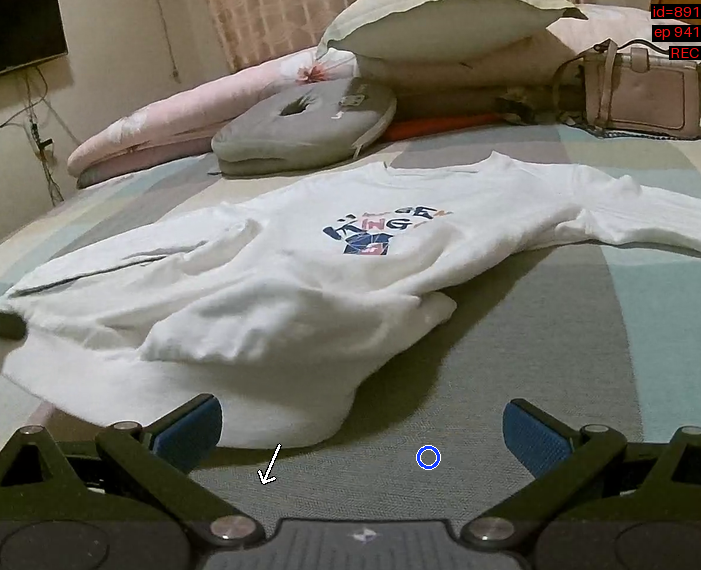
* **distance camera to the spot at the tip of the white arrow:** 18.9 centimetres
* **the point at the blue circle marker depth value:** 18.3 centimetres
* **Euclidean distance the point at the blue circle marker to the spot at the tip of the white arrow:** 7.8 centimetres
